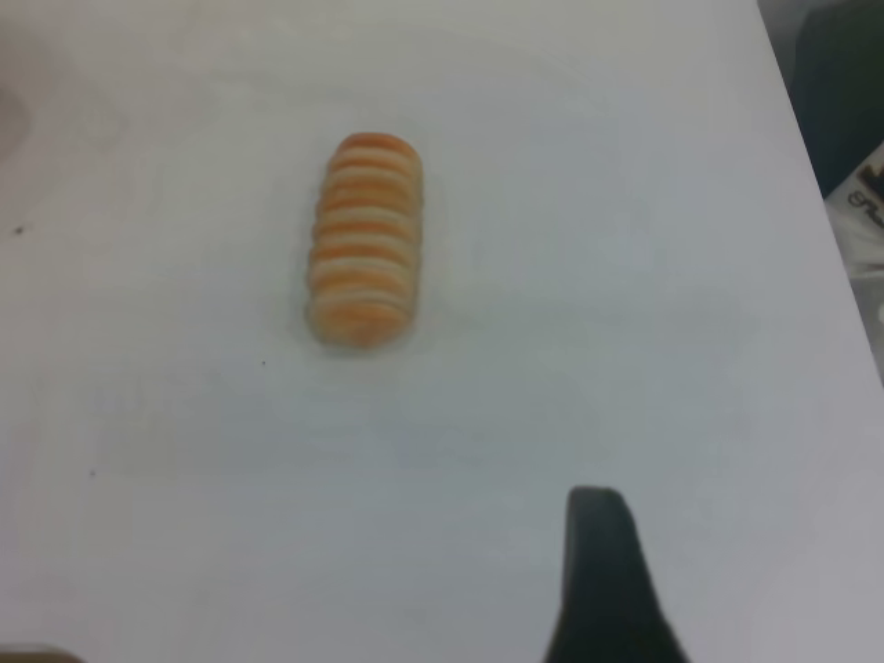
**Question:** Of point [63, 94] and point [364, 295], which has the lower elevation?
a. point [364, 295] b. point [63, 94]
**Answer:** b.

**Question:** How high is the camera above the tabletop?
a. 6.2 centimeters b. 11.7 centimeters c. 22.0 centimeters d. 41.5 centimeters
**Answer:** d.

